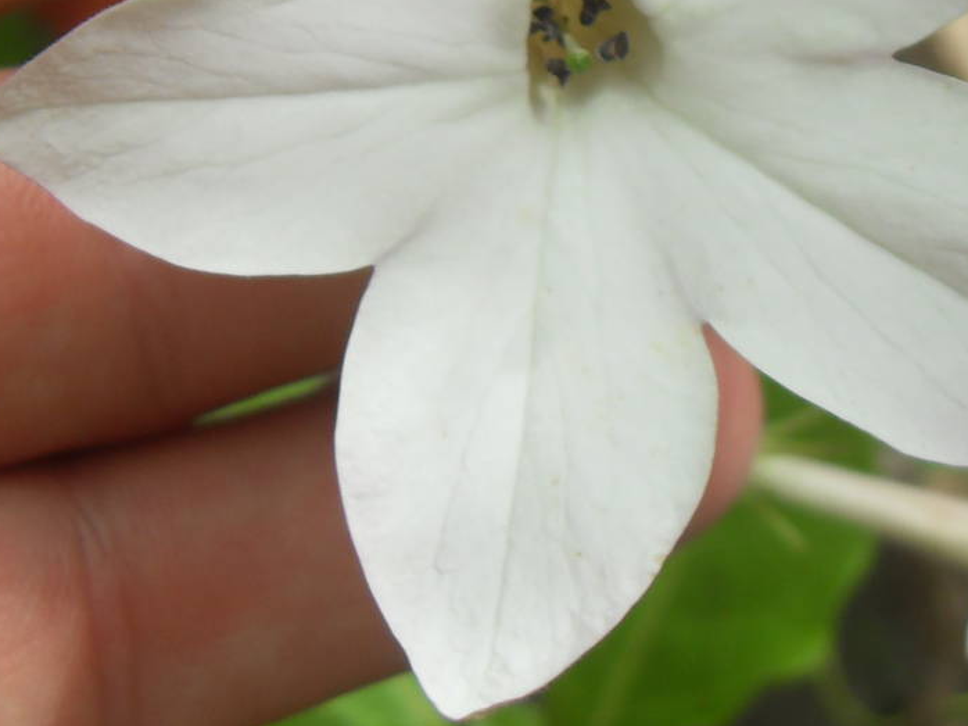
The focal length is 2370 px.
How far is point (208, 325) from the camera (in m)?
0.170
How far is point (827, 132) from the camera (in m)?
0.130
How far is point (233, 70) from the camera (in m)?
0.124
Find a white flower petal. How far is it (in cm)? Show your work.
Pixel: (522, 421)
Opposite edges: (476, 711), (578, 102)
Apparent size = √((578 − 476)² + (711 − 102)²) = 617 px
Actual size ≈ 3.3 cm
Distance = focal length × actual size ÷ apparent size = 2370 × 3.3 ÷ 617 = 12.7 cm
